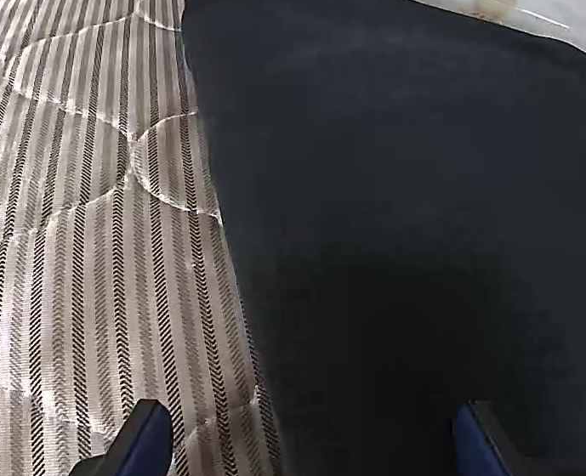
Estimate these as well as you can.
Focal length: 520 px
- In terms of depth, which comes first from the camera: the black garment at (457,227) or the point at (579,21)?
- the black garment at (457,227)
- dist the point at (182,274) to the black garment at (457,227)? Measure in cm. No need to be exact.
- 11 centimetres
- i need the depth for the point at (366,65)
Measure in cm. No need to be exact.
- 22 centimetres
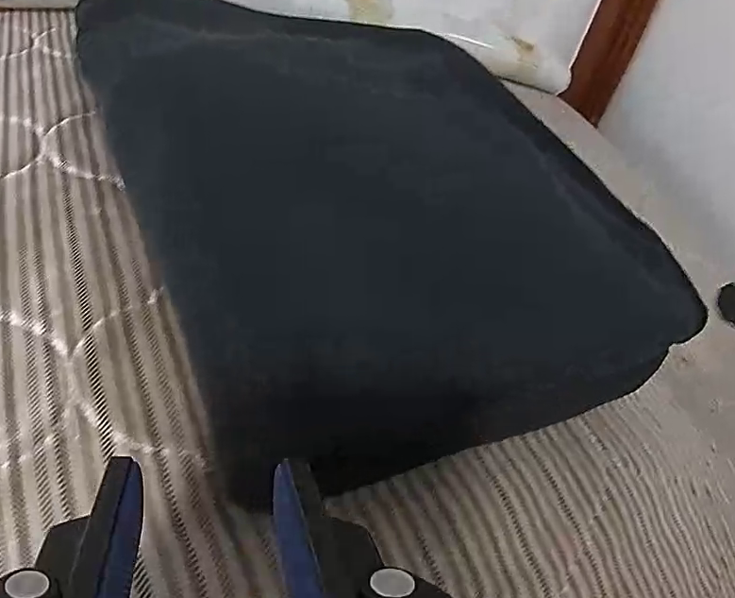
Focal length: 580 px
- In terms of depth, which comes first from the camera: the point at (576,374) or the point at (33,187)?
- the point at (576,374)
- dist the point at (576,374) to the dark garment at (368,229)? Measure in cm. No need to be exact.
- 9 centimetres
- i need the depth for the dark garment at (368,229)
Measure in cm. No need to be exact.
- 20 centimetres
